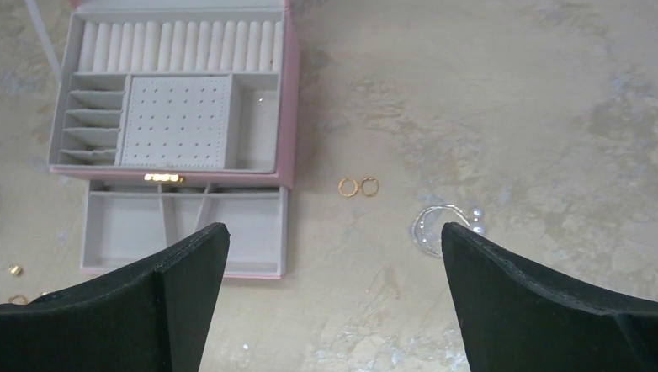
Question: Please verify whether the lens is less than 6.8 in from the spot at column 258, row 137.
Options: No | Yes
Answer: No

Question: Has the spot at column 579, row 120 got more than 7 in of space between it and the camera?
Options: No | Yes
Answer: Yes

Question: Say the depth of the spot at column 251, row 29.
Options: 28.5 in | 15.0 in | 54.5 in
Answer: 15.0 in

